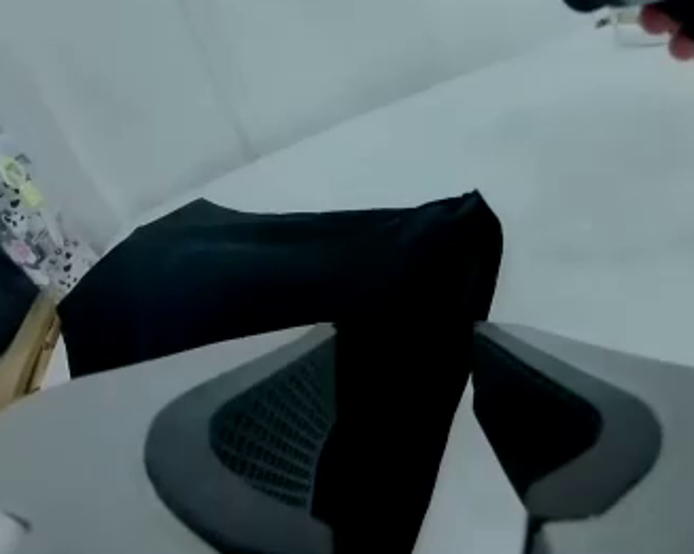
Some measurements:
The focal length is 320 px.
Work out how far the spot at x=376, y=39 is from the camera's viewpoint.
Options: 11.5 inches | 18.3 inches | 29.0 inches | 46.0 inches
18.3 inches
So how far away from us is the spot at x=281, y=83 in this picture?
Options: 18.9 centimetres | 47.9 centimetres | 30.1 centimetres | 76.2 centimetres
47.9 centimetres
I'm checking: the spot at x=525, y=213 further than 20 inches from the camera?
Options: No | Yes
No
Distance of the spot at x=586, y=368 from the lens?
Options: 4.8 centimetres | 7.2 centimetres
7.2 centimetres
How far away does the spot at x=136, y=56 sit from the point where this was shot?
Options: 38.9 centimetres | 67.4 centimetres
38.9 centimetres
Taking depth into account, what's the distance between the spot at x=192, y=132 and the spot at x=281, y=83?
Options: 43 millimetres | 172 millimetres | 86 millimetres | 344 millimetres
172 millimetres
